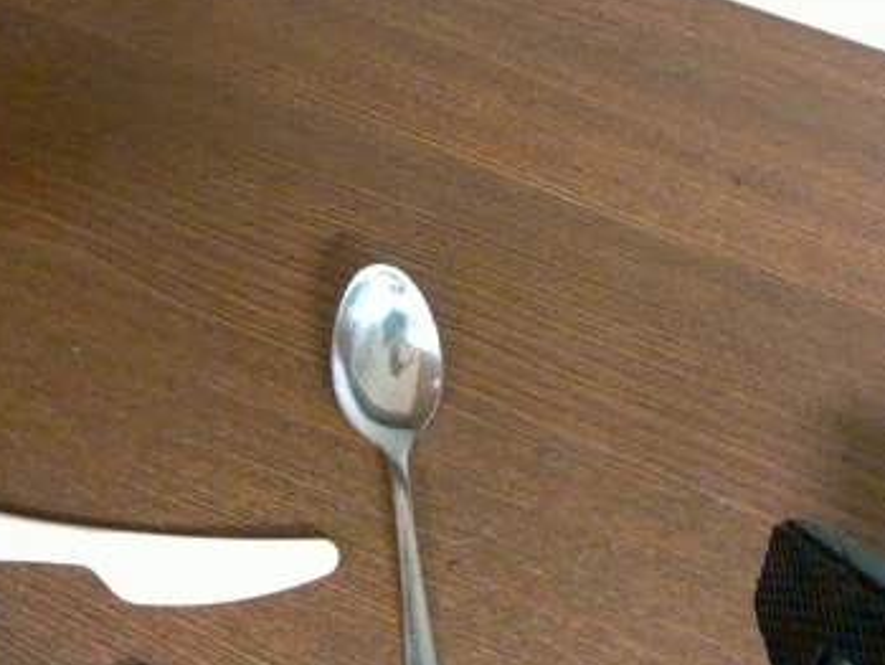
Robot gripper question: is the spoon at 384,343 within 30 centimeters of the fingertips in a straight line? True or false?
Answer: true
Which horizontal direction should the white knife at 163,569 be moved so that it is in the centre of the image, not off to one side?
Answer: right
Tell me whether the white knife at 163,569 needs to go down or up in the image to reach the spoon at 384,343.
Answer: up
